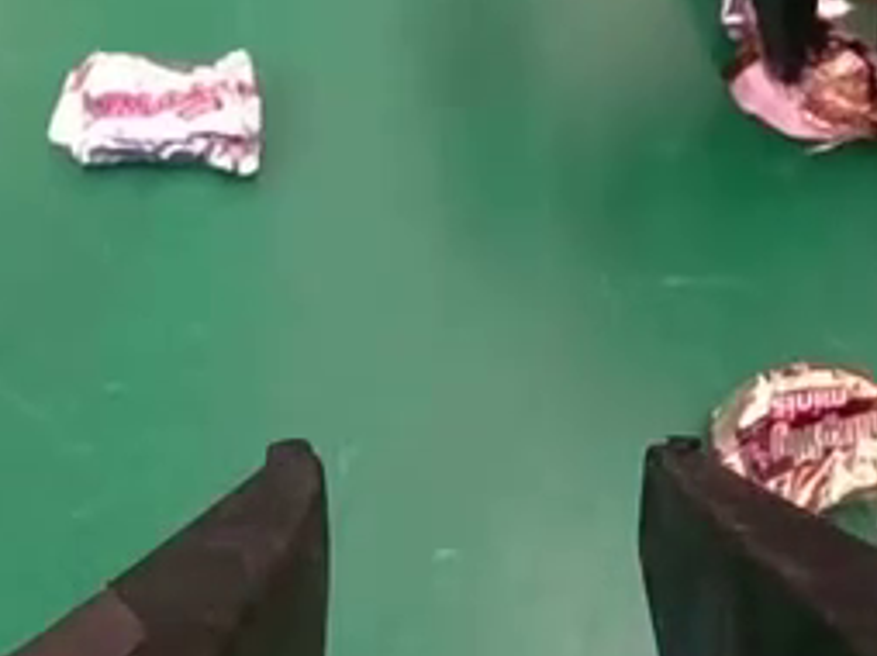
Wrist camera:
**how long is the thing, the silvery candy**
I'd put the silvery candy at 5.3 cm.

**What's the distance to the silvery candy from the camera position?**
I'd say 28.4 cm.

